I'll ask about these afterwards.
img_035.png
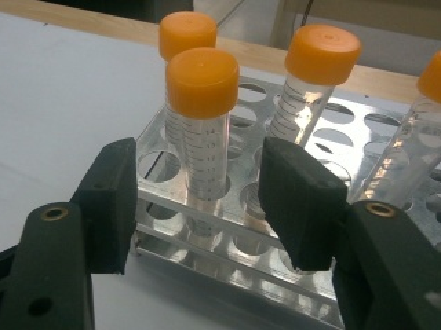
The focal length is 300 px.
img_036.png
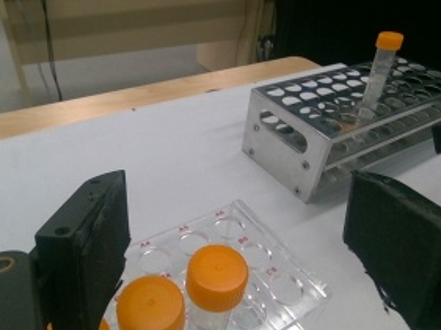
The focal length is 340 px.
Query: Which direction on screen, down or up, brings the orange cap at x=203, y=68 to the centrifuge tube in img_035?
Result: down
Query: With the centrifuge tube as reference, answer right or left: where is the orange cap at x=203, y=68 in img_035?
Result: left
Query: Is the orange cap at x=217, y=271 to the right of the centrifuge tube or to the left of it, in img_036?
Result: left
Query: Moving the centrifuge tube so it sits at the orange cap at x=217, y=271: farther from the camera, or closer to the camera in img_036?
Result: closer
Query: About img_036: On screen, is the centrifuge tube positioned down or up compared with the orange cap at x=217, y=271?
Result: up
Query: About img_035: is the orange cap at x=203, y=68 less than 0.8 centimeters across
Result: no
